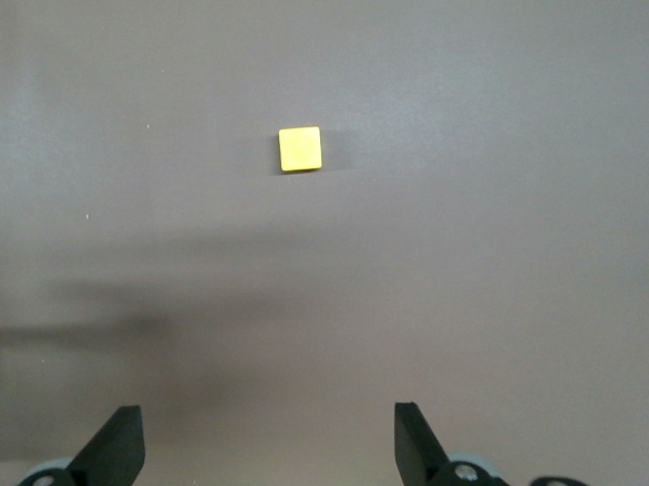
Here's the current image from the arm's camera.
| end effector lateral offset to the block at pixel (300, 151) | Right 0.7 in |
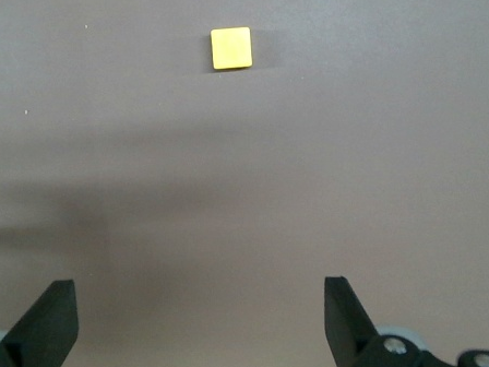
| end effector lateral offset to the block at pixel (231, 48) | Right 0.7 in |
